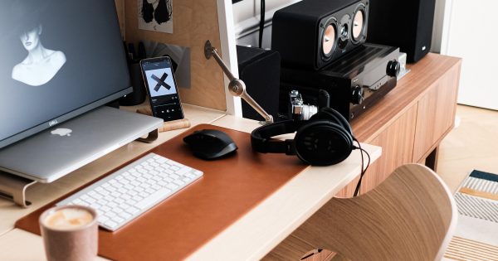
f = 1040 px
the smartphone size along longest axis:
0.13 m
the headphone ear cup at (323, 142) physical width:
0.08 m
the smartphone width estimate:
0.06 m
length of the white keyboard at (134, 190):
0.26 m
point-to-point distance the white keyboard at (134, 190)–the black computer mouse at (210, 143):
0.21 m
